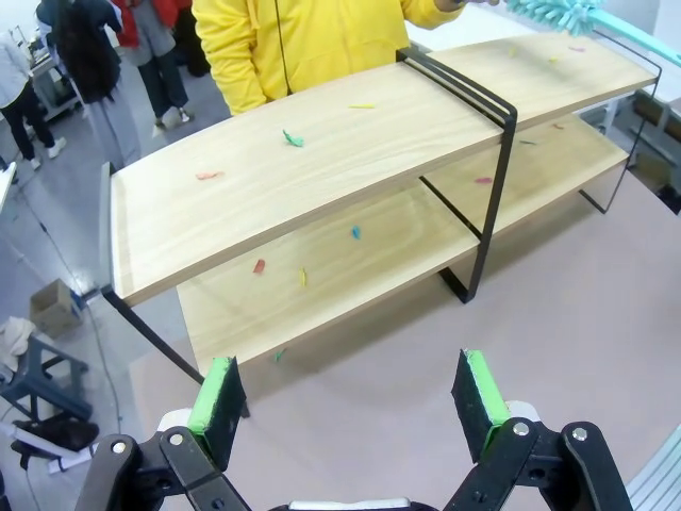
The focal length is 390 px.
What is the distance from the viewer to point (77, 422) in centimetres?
135.6

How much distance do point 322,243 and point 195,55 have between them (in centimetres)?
349.6

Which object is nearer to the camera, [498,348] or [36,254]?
[498,348]

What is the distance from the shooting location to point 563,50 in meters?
0.475

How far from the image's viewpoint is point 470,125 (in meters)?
0.367

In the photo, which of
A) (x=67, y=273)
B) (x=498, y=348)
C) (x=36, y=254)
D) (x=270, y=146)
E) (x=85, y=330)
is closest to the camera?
(x=270, y=146)

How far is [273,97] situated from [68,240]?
2343mm

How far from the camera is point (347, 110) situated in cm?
40.1

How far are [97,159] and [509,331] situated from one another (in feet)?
11.466

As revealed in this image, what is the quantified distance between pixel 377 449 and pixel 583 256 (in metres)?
0.520

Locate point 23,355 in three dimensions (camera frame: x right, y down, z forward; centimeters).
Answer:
(-134.4, 39.9, 120.7)

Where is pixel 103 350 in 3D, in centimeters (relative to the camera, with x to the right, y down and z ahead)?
(-120.2, 45.5, 167.0)

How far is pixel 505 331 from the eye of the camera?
582 millimetres

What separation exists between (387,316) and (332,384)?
145mm

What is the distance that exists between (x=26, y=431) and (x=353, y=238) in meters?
1.569

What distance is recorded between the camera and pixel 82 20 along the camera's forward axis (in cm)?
153.2

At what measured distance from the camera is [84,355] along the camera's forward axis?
5.429 ft

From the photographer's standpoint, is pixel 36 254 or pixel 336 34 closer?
pixel 336 34

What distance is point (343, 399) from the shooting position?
1.817 feet

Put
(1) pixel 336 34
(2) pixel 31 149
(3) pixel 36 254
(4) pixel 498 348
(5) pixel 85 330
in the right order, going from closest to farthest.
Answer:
(4) pixel 498 348 < (1) pixel 336 34 < (5) pixel 85 330 < (3) pixel 36 254 < (2) pixel 31 149

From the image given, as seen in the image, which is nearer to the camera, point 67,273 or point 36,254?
point 67,273

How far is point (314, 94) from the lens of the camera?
0.431 metres

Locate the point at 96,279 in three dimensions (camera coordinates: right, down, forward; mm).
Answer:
(-1450, 108, 1976)
